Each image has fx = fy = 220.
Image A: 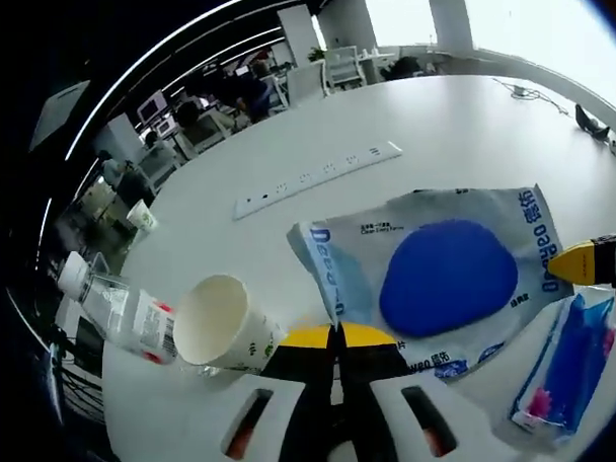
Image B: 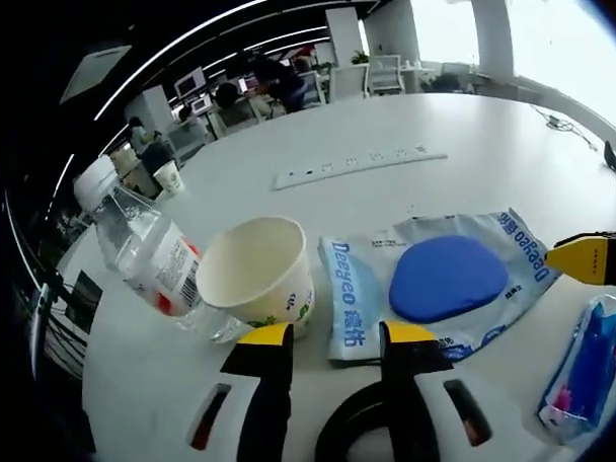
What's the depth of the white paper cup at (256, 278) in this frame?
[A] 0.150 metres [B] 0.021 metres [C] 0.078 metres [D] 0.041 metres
A
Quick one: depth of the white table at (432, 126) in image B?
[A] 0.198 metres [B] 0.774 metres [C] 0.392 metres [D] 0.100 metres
C
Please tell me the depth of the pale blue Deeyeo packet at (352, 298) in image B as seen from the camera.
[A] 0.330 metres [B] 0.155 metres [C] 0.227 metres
B
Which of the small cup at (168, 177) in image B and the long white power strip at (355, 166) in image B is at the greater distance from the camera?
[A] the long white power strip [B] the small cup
B
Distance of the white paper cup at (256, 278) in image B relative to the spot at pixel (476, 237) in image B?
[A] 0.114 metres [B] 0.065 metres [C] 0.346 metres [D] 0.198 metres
D
